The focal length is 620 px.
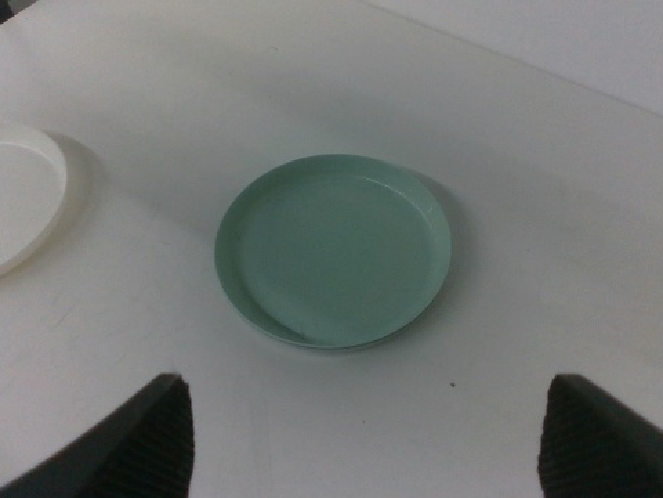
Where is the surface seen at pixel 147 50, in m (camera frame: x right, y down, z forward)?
(-0.202, -0.218, 0.687)

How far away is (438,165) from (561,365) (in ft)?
0.686

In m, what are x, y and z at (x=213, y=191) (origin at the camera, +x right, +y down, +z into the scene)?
(-0.106, -0.051, 0.558)

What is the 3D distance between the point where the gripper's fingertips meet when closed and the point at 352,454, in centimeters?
31.0

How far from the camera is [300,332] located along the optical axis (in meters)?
0.463

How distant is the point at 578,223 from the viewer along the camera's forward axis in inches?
20.26

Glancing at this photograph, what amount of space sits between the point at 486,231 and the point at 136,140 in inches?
13.43

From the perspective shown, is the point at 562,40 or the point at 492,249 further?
the point at 562,40

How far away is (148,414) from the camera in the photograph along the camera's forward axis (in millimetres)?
96

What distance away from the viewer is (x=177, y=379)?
0.110 m

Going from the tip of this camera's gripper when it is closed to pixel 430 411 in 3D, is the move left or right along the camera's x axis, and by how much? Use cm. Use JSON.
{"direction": "right", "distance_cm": 6.1}

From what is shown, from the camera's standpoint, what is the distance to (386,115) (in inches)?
23.80

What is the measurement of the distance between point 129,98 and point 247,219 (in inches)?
8.66

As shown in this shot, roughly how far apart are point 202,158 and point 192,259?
0.117 metres

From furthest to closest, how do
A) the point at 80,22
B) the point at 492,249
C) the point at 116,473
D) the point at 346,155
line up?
the point at 80,22 → the point at 346,155 → the point at 492,249 → the point at 116,473

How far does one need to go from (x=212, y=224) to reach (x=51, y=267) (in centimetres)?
13.5

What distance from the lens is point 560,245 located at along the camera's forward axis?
1.651 ft

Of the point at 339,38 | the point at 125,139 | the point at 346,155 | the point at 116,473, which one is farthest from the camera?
the point at 339,38

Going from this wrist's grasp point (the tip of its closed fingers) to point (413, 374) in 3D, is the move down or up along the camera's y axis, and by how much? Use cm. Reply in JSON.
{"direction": "down", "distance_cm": 5.6}

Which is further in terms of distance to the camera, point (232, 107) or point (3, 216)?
point (232, 107)

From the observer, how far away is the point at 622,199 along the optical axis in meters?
0.527

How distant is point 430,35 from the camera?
67.6 cm

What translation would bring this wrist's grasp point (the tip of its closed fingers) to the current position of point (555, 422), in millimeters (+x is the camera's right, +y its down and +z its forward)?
(34, -2, -7)

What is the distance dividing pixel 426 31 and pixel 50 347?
0.488 metres

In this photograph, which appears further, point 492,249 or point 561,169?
point 561,169

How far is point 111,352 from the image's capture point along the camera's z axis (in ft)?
1.531

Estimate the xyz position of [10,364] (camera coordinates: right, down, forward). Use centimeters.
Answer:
(-23.9, 8.6, 46.5)
